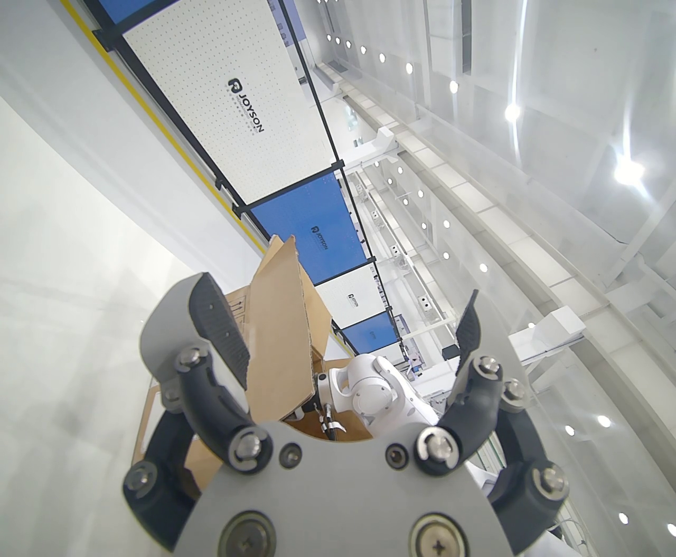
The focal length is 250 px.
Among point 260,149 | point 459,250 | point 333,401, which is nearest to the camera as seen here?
point 333,401

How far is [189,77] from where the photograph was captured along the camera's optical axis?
1681 millimetres

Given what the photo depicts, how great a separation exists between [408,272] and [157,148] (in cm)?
738.9

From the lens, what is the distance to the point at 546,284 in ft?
16.77

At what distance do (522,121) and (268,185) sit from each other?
5.58 meters

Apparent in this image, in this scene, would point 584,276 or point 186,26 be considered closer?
point 186,26

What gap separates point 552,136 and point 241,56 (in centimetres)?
560.4

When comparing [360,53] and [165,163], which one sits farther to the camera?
[360,53]

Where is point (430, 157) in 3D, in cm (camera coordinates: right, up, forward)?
(245.0, 350.3, 718.5)

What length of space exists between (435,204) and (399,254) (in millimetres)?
1842

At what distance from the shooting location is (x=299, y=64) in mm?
1833

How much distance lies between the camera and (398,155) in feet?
26.94

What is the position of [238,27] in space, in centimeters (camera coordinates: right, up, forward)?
(-71.2, 167.9, 156.7)

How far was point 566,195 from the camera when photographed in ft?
15.64

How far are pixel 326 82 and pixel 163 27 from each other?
8.94 m

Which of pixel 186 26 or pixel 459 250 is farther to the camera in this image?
pixel 459 250

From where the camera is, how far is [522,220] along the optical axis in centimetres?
570.6

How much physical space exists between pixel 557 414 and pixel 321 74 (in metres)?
12.42

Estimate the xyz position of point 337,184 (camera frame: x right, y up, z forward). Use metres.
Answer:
(-0.069, 0.944, 2.520)

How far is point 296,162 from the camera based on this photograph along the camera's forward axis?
227.4 cm

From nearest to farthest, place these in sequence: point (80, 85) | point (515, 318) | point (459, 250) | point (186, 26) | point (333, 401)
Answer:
point (333, 401), point (80, 85), point (186, 26), point (515, 318), point (459, 250)

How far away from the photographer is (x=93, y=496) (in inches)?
8.97

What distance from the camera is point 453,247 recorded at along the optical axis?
286.49 inches
